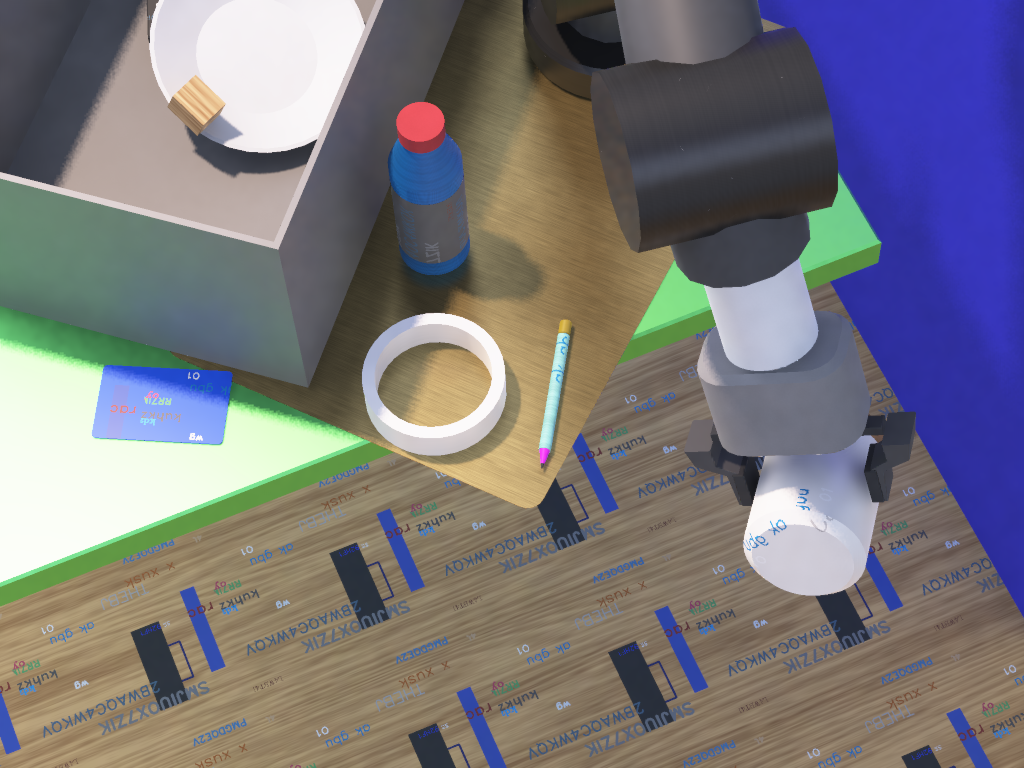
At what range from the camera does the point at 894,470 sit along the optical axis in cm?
260.6

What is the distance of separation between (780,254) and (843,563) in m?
0.21

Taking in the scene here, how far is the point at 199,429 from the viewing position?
5.395ft

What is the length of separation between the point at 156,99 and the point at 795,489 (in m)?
0.59

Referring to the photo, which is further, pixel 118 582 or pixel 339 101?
pixel 118 582

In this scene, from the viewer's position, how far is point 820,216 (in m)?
1.71

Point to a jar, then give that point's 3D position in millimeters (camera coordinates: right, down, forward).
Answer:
(812, 520), at (169, 77, 1424)

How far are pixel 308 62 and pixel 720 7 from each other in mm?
524

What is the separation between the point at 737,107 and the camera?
127.3cm

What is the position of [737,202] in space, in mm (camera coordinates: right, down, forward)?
(114, -92, 1289)

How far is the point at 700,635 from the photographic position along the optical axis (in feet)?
8.29

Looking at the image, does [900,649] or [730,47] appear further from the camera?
[900,649]

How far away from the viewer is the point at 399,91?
1.69 metres

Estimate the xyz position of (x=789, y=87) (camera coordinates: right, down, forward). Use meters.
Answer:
(0.139, -0.149, 1.276)

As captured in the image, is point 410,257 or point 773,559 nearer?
point 773,559

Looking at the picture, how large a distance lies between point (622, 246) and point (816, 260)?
130 mm

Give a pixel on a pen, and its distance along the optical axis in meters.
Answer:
[554, 390], 1.641 meters

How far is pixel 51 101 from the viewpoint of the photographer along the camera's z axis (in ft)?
5.81

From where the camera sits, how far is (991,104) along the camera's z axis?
2113 mm
